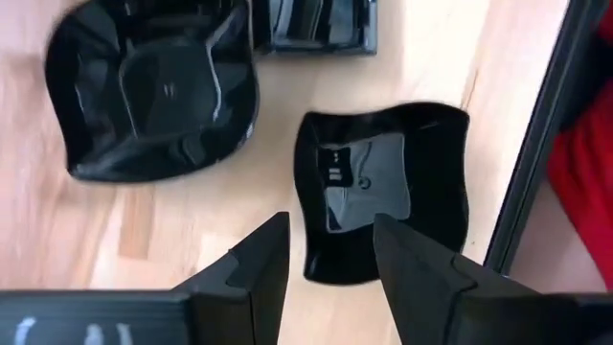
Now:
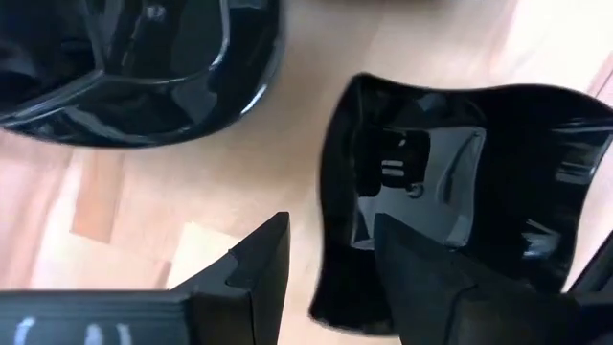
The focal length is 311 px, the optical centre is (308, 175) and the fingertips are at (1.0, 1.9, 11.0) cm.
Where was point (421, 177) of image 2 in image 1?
[367, 173]
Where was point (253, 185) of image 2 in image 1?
[250, 197]
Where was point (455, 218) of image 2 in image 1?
[397, 199]
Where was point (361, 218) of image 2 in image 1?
[331, 211]
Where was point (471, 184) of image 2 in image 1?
[403, 172]
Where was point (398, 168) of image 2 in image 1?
[342, 172]
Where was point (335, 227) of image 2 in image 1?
[314, 217]
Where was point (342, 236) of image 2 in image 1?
[319, 225]
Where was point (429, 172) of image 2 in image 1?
[372, 168]
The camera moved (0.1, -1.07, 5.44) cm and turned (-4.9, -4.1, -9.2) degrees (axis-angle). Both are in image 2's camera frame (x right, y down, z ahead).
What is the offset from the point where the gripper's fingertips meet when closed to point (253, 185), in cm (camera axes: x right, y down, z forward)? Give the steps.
Match in image 1: (250, 197)
Lens distortion: small
Corrected for the turn = (250, 197) rotated by (4.9, 4.1, 9.2) degrees = (272, 163)
Shift in y = 163 - 185 = -22 px
Pixels from centre = 163 - 175 = -12 px
Depth = (focal length * move down - pixels from centre * move ahead) / shift = (311 * (-1.07) - (-12) * 5.44) / (-22) = (-332.77 - (-65.28)) / (-22) = -267.49 / (-22) = 12.2 cm
Right of the camera = (x - centre x) * depth / focal length = (253 - 308) * 12.2 / 311 = -2.2 cm
Down from the camera = (y - centre y) * depth / focal length = (185 - 175) * 12.2 / 311 = 0.4 cm
Offset = (right, down, depth) - fingertips = (-2.2, 0.4, 12.2) - (1.0, 1.9, 11.0) = (-3.2, -1.5, 1.2) cm
Between the fingers? no
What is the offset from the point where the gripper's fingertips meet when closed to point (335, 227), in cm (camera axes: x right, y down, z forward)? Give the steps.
Match in image 1: (314, 217)
Lens distortion: small
Corrected for the turn = (314, 217) rotated by (4.9, 4.1, 9.2) degrees = (331, 193)
Shift in y = 193 - 227 = -34 px
Pixels from centre = 193 - 175 = 18 px
Depth = (focal length * move down - pixels from centre * move ahead) / shift = (311 * (-1.07) - 18 * 5.44) / (-34) = (-332.77 - 97.92) / (-34) = -430.69 / (-34) = 12.7 cm
Right of the camera = (x - centre x) * depth / focal length = (335 - 308) * 12.7 / 311 = 1.1 cm
Down from the camera = (y - centre y) * depth / focal length = (227 - 175) * 12.7 / 311 = 2.1 cm
Offset = (right, down, depth) - fingertips = (1.1, 2.1, 12.7) - (1.0, 1.9, 11.0) = (0.1, 0.2, 1.7) cm
Between the fingers? no
